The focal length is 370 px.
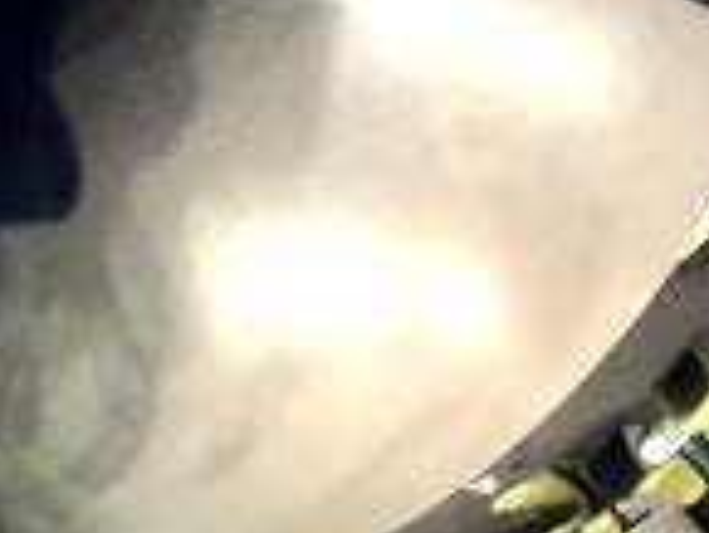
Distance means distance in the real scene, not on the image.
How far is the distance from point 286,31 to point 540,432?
2195 mm

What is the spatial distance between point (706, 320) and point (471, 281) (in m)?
2.688

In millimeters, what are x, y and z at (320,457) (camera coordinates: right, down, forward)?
(-20, 81, 158)

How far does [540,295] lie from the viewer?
0.430 ft

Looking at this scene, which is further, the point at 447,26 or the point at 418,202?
the point at 418,202

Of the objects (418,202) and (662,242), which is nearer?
(418,202)

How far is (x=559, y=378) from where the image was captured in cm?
16.9

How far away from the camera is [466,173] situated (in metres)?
0.099

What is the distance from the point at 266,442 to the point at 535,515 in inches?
139.60

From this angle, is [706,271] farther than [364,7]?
Yes

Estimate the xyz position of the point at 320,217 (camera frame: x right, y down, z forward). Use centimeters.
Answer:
(-0.9, -1.2, 10.0)

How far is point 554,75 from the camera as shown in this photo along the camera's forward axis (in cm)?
8.4

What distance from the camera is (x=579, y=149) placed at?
0.098 meters

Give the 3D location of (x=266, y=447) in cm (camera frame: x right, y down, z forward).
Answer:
(-4.0, 7.1, 14.8)

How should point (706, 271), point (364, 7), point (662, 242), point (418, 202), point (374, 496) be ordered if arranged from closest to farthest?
point (364, 7) < point (418, 202) < point (662, 242) < point (374, 496) < point (706, 271)

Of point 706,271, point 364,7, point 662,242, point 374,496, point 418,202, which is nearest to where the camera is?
point 364,7

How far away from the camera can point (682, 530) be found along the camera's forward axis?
1.942 meters

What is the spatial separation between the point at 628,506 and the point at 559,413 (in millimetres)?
1623

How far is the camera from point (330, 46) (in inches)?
3.05

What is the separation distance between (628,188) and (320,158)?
0.111 m

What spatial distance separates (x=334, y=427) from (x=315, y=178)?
0.101m

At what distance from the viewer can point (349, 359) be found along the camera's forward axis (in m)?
0.130

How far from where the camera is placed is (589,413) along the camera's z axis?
1803 mm
